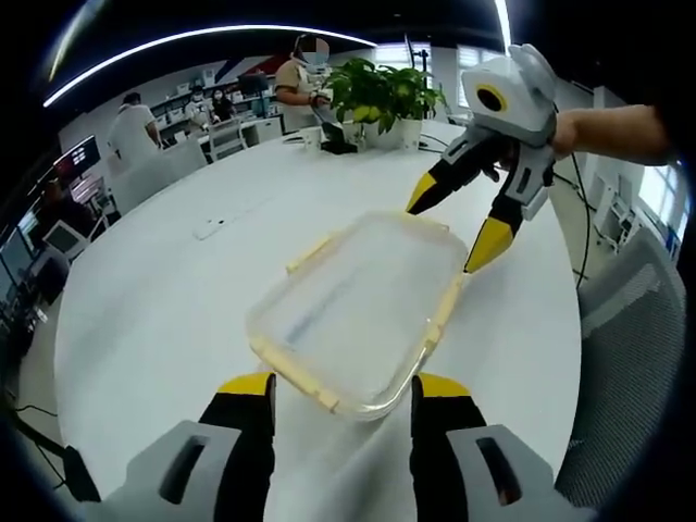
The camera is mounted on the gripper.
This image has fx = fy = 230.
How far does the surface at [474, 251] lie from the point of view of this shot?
Around 0.152 metres
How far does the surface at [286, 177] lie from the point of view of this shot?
Around 0.514 metres
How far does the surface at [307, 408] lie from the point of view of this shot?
Around 0.156 metres
